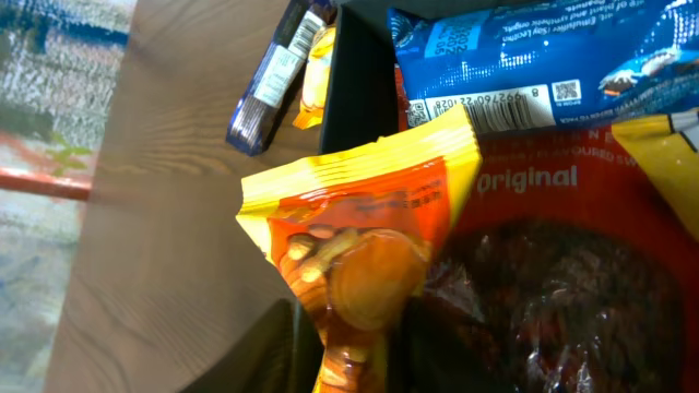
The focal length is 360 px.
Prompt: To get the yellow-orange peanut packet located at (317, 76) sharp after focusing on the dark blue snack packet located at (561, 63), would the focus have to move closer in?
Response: No

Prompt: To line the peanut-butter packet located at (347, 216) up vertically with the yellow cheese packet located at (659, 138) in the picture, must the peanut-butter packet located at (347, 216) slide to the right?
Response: Yes

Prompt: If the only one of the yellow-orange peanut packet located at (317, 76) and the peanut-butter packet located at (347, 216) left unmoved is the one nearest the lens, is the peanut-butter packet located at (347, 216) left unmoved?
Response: Yes

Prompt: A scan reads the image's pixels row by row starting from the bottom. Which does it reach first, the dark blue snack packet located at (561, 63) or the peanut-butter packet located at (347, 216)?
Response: The peanut-butter packet

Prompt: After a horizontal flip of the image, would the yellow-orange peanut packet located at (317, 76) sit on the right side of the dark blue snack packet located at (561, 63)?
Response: Yes

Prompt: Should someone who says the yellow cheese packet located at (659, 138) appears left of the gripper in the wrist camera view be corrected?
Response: Yes

